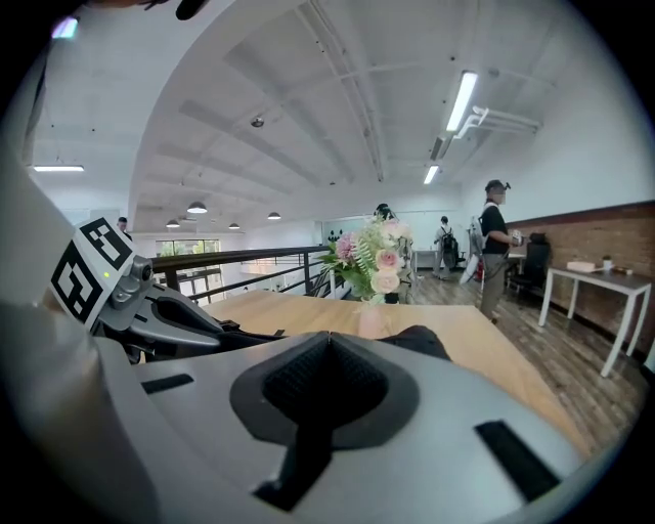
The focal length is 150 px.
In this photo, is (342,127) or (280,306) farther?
(342,127)

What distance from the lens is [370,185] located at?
5.271 meters

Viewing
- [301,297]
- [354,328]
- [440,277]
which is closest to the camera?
[354,328]

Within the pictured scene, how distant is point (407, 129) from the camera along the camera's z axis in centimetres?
247.8

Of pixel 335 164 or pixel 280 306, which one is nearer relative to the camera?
pixel 280 306

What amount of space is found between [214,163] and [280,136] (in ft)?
6.641

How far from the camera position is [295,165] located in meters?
4.196

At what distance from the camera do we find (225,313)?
0.566 meters

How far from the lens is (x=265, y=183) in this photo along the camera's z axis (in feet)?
15.654

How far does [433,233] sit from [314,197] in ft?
14.480

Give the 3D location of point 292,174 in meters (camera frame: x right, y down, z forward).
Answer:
(-1.196, -2.746, 4.595)

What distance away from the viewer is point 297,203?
5.822 metres

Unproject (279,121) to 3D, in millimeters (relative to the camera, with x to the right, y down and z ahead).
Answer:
(-992, -2786, 2435)

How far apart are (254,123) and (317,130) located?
1.675 metres

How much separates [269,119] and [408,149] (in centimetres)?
333.5

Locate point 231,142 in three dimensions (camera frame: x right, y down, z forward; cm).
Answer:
(-226.7, -271.3, 274.8)

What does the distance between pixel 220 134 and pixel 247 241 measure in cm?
428.2

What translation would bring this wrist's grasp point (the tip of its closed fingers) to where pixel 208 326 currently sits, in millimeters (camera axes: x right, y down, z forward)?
(-135, 27, 40)

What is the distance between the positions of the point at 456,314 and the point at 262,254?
127.4 centimetres

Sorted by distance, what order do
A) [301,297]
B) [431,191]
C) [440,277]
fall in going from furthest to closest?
[431,191]
[440,277]
[301,297]

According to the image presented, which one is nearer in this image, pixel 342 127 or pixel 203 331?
pixel 203 331

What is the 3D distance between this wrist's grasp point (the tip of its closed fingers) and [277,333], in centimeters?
40.6

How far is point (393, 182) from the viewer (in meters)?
4.992

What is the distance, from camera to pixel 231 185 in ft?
14.719

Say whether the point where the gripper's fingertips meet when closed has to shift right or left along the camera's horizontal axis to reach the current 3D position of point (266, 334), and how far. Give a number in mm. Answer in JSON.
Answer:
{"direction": "left", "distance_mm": 185}

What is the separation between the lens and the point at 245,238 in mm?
6052

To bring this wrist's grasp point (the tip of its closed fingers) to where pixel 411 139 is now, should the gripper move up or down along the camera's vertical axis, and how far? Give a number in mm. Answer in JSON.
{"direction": "up", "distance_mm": 2806}
